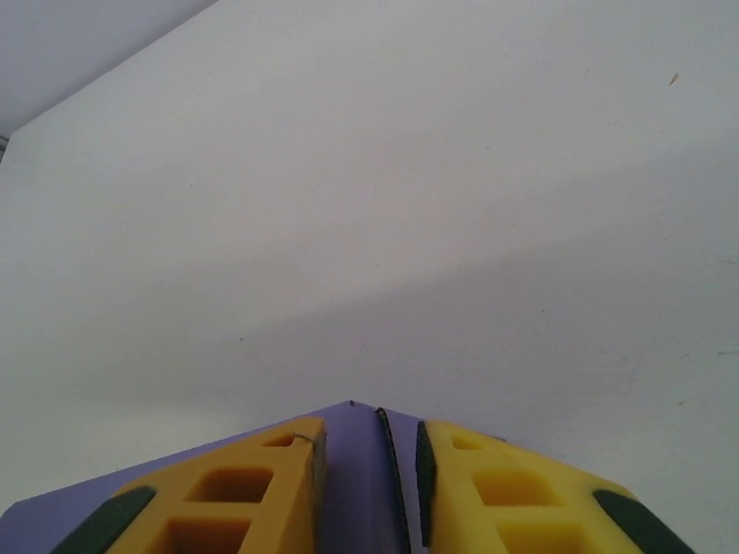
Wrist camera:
Distance between the surface at (637, 267) and the surface at (487, 111) please
(Unit: centimetres) Reply in plain English.

Measured point to point, the surface at (637, 267) and the surface at (487, 111) are 11.2 cm apart.

What's the straight distance from the surface at (40, 338) over to the surface at (357, 301)? (Unit: centimetres) Reply in plain English.

Measured in 3D, the distance from the surface at (40, 338) to the surface at (357, 301) is 33.7 cm.

Camera distance of the surface at (40, 338)? (Unit: centimetres) Reply in plain English.

The surface at (40, 338) sits 40.3 cm from the camera.

which one closer to camera, the surface at (487, 111) or the surface at (637, 267)? Reply in plain English.

Looking at the surface at (487, 111) and the surface at (637, 267), the camera sits closer to the surface at (637, 267).

From where this photo was taken, how far away is the surface at (357, 301)? (Unit: centimetres) Reply in plain English.

The z-distance from the camera to the surface at (357, 301) is 23.9 cm.

how far away is the surface at (56, 27) from the camera in this shot
(Unit: centimetres) Reply in plain English.

The distance from the camera to the surface at (56, 27) is 48.7 cm.

Range to the surface at (439, 485)? (Unit: centimetres) Reply in plain English.

The photo places the surface at (439, 485) at a depth of 7.1 cm.

In this picture, how far from the camera is the surface at (529, 323)? (Unit: centimetres) Reply in plain English.

The z-distance from the camera to the surface at (529, 323) is 19.1 cm.

